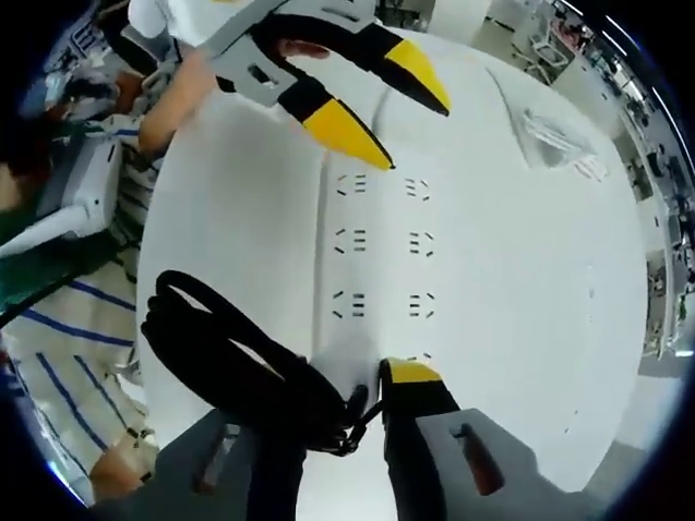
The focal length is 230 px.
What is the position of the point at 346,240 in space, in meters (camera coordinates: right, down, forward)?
(-0.001, -0.015, 0.166)

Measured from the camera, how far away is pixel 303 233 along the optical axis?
0.19 metres

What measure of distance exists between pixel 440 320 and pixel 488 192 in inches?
5.62

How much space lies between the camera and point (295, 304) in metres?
0.18

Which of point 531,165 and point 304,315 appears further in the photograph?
point 531,165

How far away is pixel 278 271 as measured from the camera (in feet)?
0.61

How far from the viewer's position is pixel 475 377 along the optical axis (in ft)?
0.57

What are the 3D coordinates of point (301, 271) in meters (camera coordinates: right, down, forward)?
(-0.037, 0.009, 0.187)

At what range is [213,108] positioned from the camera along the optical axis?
21.2 centimetres

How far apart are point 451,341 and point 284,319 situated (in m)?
0.14

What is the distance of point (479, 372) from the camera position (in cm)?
17.6

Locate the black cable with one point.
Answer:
(217, 348)

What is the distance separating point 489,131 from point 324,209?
0.769 ft

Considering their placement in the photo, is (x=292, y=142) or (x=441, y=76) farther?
(x=441, y=76)

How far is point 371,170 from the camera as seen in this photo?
174mm

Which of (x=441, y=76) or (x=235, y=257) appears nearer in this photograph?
(x=235, y=257)

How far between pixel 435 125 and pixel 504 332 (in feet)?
0.76

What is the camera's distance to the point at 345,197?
0.564 ft
